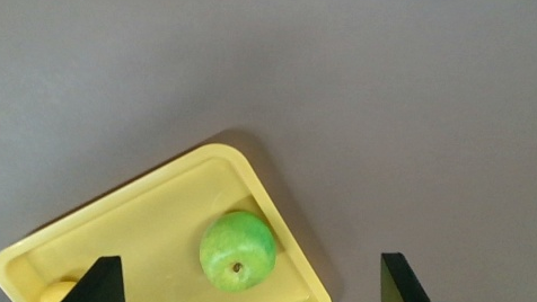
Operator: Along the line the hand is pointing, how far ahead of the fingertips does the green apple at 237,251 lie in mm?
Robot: 270 mm
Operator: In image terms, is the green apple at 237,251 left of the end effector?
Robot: yes
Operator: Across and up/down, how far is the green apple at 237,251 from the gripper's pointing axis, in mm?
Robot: 31 mm to the left, then 124 mm down
